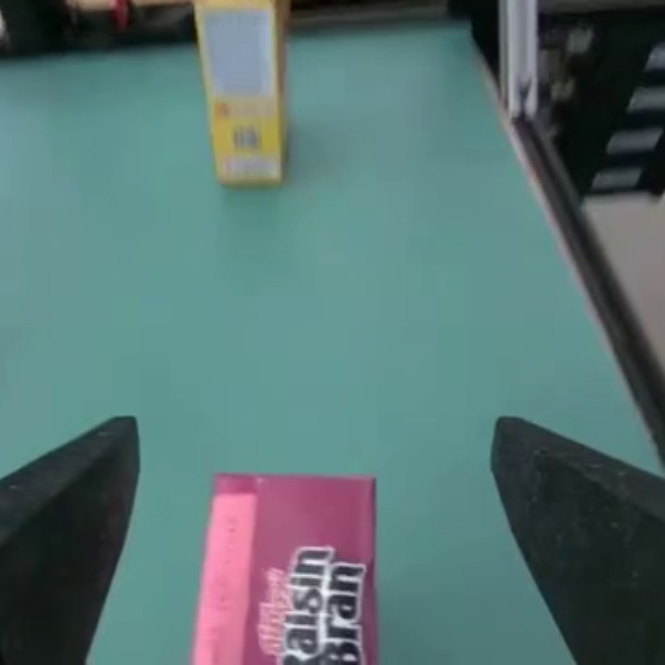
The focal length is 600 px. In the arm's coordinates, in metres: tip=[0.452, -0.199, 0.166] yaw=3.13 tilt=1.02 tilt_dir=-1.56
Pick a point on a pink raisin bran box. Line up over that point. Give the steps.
Pink raisin bran box: pixel (285, 608)
Going straight down, the gripper lands at: (314, 523)
Error right in the image: about -0.007 m
Error up in the image: about -0.019 m
Image right, in the arm's axes = (cos(yaw), sin(yaw)) = (cos(3.13), sin(3.13)) = (-1.000, 0.012)
Image up, in the arm's axes = (-sin(yaw), cos(yaw)) = (-0.012, -1.000)
Move = error right * image right + error up * image up = -0.007 * (-1.000, 0.012) + (-0.019) * (-0.012, -1.000) = (0.007, 0.019) m
Target = tip + move = (0.452, -0.199) + (0.007, 0.019) = (0.459, -0.180) m
Distance to move = sqrt(0.007^2 + 0.019^2) = 0.02025 m
Already lined up (within 0.02 m)? 0.02025 >= 0.02, so no
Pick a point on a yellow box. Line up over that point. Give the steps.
Yellow box: pixel (235, 65)
Going straight down, the gripper lands at: (314, 523)
Error right in the image: about -0.029 m
Error up in the image: about 0.265 m
Image right, in the arm's axes = (cos(yaw), sin(yaw)) = (cos(3.13), sin(3.13)) = (-1.000, 0.012)
Image up, in the arm's axes = (-sin(yaw), cos(yaw)) = (-0.012, -1.000)
Move = error right * image right + error up * image up = -0.029 * (-1.000, 0.012) + 0.265 * (-0.012, -1.000) = (0.026, -0.265) m
Target = tip + move = (0.452, -0.199) + (0.026, -0.265) = (0.478, -0.464) m
Distance to move = sqrt(0.026^2 + (-0.265)^2) = 0.266 m
Already lined up (within 0.02 m)? 0.266 >= 0.02, so no
